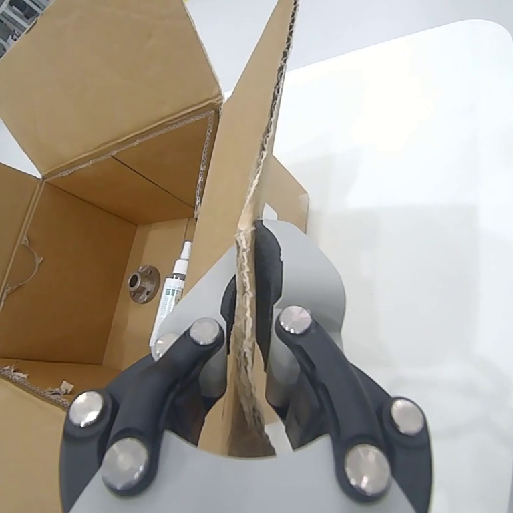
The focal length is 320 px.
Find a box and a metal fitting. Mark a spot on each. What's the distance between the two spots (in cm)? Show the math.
Box: at (71, 254), depth ~ 43.6 cm
Metal fitting: at (141, 284), depth ~ 44.5 cm
Gap in the image plane ~ 10.1 cm
Depth gap = 44.5 - 43.6 = 0.9 cm
Total distance = sqrt(gap in the image plane**2 + depth gap**2) = sqrt(10.1**2 + 0.9**2) = 10.1 cm
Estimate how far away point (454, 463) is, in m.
0.21
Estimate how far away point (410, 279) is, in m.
0.27
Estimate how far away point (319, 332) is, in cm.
8.4
